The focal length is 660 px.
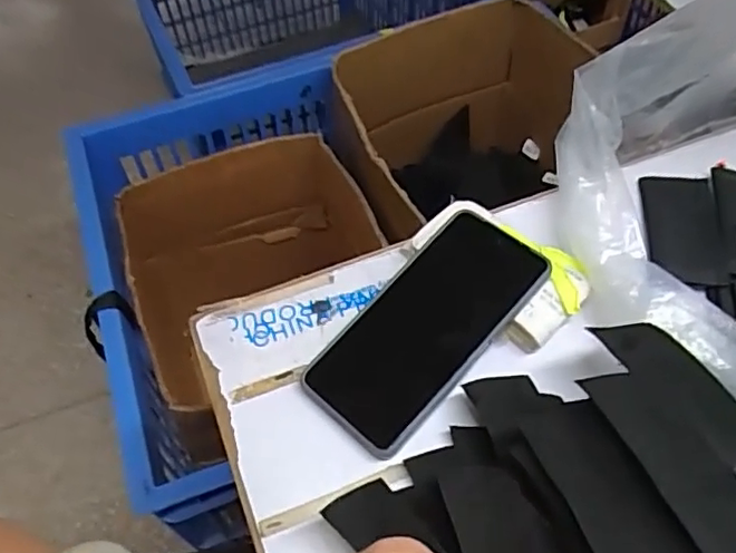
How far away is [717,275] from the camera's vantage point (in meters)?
0.443

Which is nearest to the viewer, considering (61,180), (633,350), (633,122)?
(633,350)

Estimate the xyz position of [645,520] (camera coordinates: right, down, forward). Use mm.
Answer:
(123, 108, 292)

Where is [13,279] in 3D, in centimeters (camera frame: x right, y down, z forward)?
(-77.3, 0.6, 143.3)

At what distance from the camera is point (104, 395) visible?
123.4 cm

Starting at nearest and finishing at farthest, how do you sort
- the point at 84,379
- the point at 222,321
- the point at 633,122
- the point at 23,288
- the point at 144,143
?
the point at 222,321 < the point at 633,122 < the point at 144,143 < the point at 84,379 < the point at 23,288

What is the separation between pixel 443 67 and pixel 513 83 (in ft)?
0.446

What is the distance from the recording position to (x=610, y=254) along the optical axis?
0.420 metres

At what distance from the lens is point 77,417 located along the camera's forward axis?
1.202 meters

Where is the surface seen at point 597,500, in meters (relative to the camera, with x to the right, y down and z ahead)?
(0.106, 0.104, 0.305)

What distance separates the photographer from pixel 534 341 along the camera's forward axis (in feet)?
1.384

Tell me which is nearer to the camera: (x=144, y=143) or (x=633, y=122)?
(x=633, y=122)

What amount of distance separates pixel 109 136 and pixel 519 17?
0.683 metres

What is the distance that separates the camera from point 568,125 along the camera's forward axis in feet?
1.589

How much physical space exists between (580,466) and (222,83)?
0.902 m

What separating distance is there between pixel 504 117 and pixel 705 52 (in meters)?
0.793

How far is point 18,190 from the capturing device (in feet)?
5.198

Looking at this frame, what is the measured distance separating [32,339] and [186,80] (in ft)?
2.150

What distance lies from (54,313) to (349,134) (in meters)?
0.727

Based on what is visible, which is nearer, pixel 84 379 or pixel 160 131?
pixel 160 131

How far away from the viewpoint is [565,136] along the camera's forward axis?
1.605 ft

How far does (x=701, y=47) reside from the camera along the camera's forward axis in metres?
0.431

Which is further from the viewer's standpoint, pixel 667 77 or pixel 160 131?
pixel 160 131
